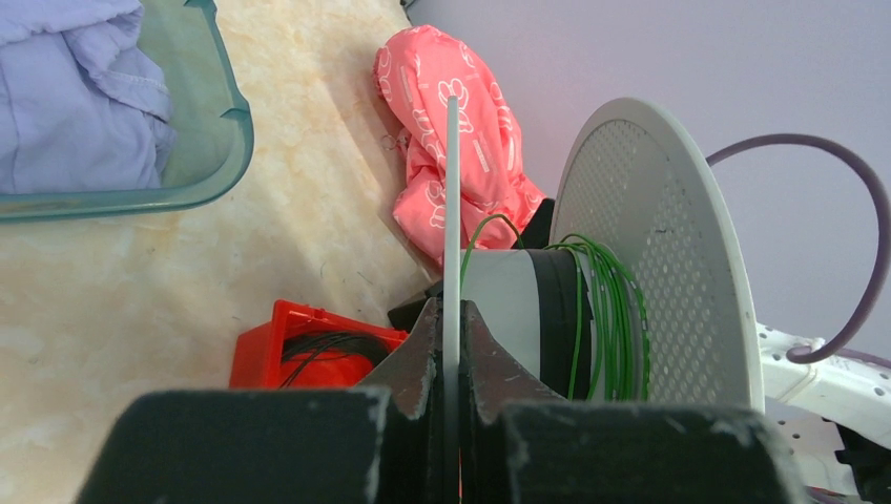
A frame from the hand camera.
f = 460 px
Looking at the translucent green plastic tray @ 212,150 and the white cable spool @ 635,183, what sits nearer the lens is the white cable spool.
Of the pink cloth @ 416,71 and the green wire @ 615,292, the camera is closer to the green wire.
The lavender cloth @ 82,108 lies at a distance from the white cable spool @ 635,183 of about 0.331 m.
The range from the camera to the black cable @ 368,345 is 0.400 m.
